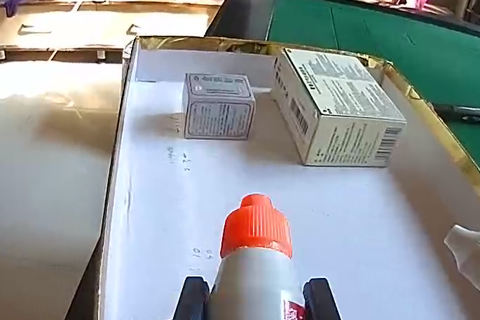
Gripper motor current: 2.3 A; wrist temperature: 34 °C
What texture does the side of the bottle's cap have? The side of the cap has vertical ridges.
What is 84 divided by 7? 12
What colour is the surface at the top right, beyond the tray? The surface there is green.
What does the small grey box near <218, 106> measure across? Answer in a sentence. The small grey box near <218, 106> has a width of 4.7 centimeters.
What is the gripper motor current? 2.3 A
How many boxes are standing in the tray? Two boxes
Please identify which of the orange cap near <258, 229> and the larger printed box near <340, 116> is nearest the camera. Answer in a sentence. Of the two, the orange cap near <258, 229> and the larger printed box near <340, 116>, the one nearest the camera is the orange cap.
